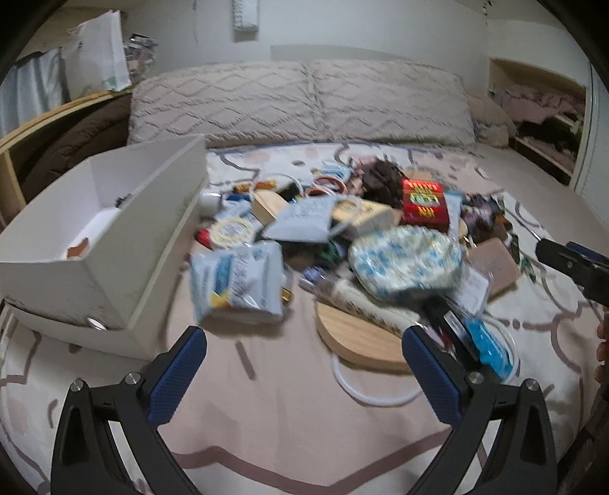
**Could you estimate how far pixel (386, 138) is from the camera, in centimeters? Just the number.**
64.9

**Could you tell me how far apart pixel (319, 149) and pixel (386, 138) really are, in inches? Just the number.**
13.1

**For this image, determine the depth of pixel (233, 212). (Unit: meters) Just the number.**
0.312

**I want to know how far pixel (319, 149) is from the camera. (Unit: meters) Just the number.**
0.473

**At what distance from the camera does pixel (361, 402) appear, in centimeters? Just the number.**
13.8

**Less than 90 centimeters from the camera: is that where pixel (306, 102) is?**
Yes.

